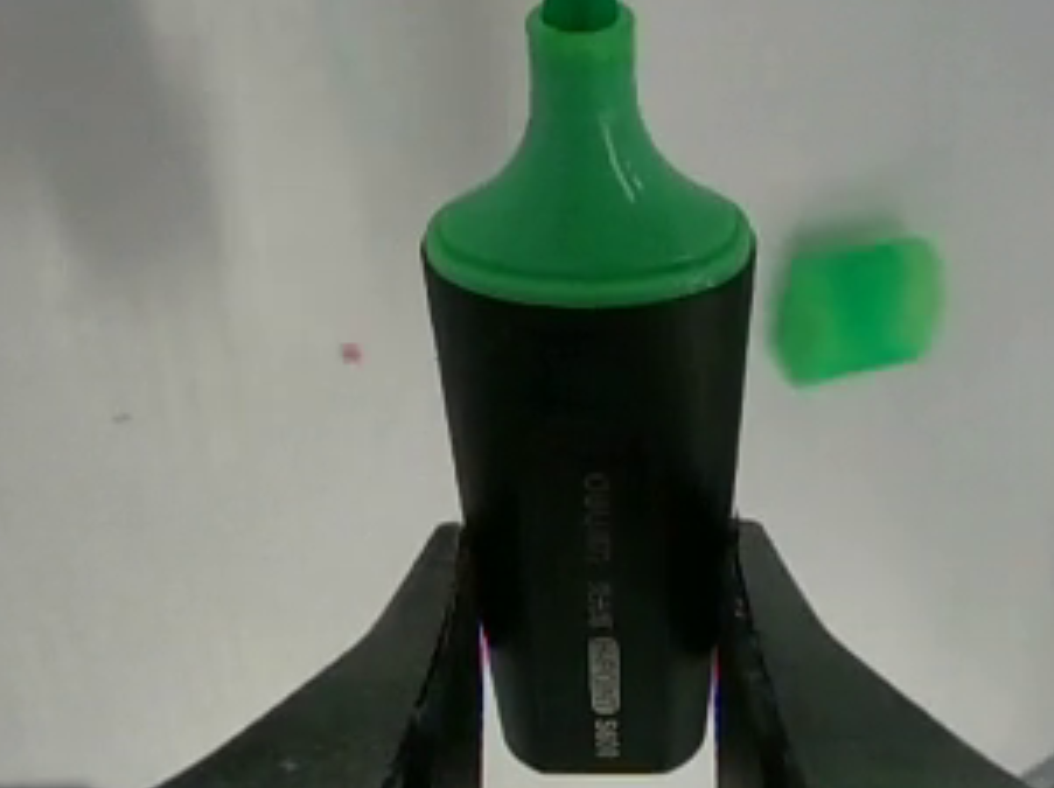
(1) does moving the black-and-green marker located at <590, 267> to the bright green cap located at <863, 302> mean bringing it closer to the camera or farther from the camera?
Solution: farther
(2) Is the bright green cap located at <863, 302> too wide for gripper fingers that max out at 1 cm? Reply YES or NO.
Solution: YES
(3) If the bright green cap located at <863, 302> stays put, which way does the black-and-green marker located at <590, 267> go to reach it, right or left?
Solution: right
